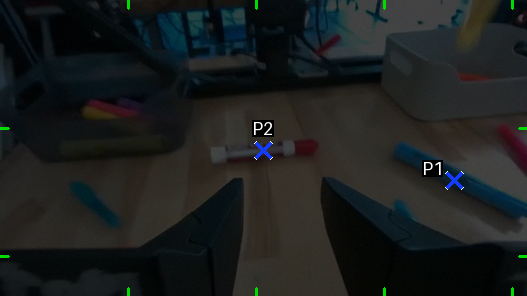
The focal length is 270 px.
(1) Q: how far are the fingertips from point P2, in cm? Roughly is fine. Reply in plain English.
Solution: The gap between the jaw tips and point P2 is about 19 cm.
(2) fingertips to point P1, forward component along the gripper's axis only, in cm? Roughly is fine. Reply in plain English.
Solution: For the fingertips to be even with point P1, the arm must advance 13 cm.
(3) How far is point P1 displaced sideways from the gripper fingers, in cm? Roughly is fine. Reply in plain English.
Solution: To line the gripper up with point P1, it needs to move 17 cm right.
